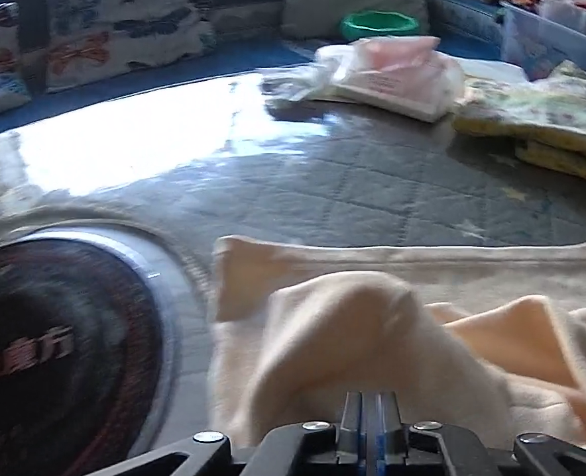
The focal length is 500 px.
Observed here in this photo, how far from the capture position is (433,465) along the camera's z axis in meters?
0.088

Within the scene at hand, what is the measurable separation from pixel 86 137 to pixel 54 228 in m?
0.147

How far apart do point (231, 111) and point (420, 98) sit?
188mm

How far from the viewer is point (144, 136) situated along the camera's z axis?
451mm

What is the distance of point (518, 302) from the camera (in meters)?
0.227

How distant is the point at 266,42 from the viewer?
174.6cm

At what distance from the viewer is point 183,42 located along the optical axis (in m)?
1.622

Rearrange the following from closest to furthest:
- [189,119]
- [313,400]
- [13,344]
1. [313,400]
2. [13,344]
3. [189,119]

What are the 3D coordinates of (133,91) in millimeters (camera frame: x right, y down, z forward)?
(-499, -454, 1423)

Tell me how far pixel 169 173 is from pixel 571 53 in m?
1.395

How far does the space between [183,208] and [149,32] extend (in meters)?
1.465

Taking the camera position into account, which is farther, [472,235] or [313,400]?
[472,235]

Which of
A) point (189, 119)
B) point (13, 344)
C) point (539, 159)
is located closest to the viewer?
point (13, 344)

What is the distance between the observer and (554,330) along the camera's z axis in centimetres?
20.6

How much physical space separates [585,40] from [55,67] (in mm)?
1709

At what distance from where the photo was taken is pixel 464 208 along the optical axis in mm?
358

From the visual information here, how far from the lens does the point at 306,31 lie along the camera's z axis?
69.97 inches

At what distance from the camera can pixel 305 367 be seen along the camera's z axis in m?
0.199

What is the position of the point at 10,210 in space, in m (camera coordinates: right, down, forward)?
(-0.239, -0.028, 0.366)

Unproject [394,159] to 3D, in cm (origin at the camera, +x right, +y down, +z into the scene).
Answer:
(8.5, -6.8, 41.3)

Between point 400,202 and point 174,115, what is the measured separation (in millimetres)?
258

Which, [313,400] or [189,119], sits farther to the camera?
[189,119]
